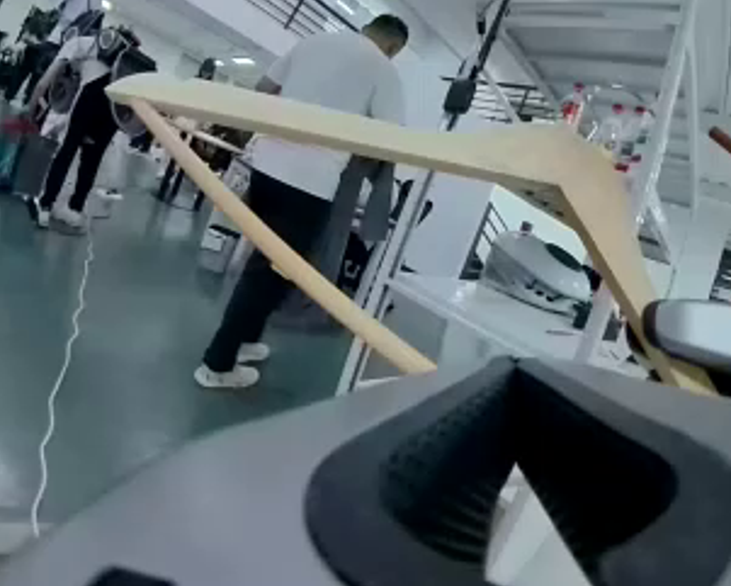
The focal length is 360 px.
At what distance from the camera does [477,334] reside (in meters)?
0.800

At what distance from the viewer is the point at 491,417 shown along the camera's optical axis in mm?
99

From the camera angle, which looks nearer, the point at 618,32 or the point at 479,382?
the point at 479,382

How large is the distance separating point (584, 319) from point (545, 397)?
1.110 metres

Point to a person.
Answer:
(309, 205)

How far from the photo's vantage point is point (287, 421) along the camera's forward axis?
9.0cm

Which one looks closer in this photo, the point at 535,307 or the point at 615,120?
the point at 615,120

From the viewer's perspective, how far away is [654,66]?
0.663m

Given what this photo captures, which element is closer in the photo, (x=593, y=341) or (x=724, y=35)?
(x=593, y=341)

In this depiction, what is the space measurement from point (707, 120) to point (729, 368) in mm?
3459

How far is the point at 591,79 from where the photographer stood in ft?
2.969

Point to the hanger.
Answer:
(445, 151)

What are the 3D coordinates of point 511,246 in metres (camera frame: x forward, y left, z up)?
(1.317, -0.539, 0.161)

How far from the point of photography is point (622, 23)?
567 millimetres

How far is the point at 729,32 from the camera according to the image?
1.021 metres

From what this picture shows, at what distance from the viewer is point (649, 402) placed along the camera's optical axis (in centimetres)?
6.9

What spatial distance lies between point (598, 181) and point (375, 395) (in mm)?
150

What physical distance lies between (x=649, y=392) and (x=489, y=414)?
42 millimetres

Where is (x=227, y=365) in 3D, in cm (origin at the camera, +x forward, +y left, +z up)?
(157.7, 54.9, -29.3)
